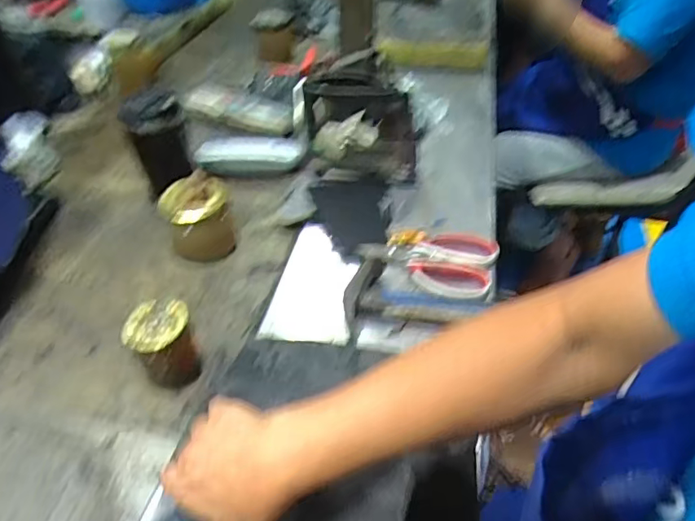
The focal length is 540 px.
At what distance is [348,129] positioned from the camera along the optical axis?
81.2 centimetres

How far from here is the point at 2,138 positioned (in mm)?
891

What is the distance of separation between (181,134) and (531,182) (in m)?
0.784

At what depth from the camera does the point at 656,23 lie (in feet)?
2.982

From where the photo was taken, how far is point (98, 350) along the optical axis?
638mm

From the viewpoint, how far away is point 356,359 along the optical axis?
0.538 m

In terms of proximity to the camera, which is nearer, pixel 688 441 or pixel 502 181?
pixel 688 441

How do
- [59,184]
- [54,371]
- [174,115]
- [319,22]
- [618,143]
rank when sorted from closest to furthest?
[54,371], [174,115], [59,184], [618,143], [319,22]

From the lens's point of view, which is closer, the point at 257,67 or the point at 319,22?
the point at 257,67

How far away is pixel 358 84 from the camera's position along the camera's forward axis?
0.738 m

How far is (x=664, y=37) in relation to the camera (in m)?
0.930

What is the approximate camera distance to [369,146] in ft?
2.765

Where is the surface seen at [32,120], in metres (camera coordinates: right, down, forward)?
(-0.510, -0.227, 0.921)

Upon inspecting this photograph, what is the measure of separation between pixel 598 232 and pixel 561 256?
0.457 m

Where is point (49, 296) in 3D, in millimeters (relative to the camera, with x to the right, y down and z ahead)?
(-354, 43, 674)

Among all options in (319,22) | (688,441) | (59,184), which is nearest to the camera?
(688,441)

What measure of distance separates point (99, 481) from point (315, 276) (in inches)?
12.68

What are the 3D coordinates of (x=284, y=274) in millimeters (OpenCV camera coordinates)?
(-79, 18, 698)

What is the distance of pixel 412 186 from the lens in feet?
2.752

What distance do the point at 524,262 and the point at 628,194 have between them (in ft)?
1.129

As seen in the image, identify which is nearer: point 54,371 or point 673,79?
point 54,371

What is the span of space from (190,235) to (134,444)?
11.71 inches
